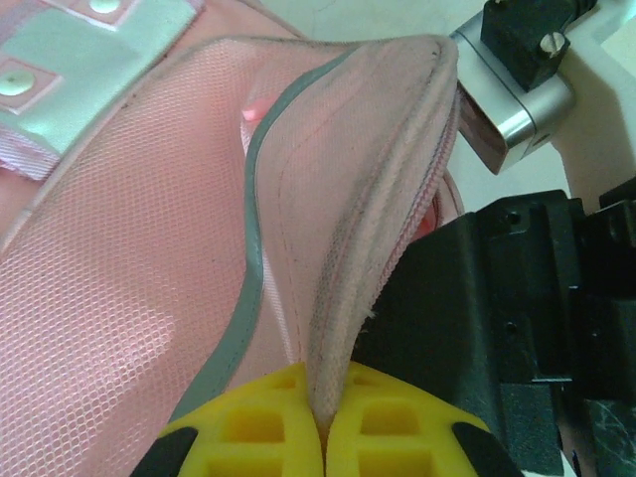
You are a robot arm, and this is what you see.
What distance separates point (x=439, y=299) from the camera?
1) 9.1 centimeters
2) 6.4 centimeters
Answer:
1
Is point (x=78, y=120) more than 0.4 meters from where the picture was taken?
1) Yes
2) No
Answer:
2
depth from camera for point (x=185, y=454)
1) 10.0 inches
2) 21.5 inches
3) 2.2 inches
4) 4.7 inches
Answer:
3
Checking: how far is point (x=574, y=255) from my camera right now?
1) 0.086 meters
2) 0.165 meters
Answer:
1
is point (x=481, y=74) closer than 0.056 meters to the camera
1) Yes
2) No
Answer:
2
